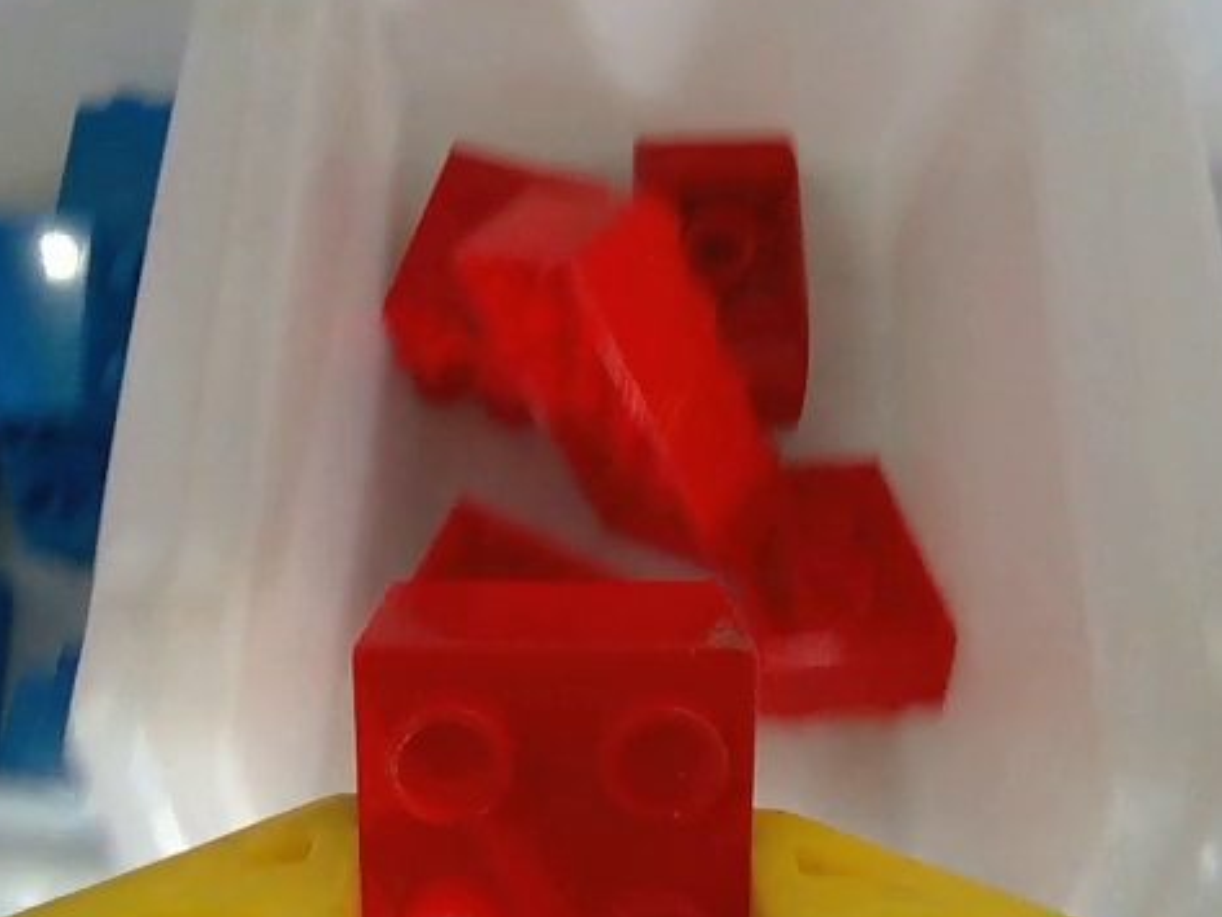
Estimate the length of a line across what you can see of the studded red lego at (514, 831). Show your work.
Actual size ≈ 3.0 cm
Edge pixels: (360, 831), (750, 831)
Apparent size = 750 − 360 = 390 px
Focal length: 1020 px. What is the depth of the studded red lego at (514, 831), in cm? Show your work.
Depth = focal length × actual size ÷ apparent size = 1020 × 3.0 ÷ 390 = 7.8 cm
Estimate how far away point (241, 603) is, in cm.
12.6
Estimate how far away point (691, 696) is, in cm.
7.7
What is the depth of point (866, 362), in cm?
20.8
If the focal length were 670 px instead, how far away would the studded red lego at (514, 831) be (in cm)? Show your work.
Depth = focal length × actual size ÷ apparent size = 670 × 3.0 ÷ 390 = 5.2 cm
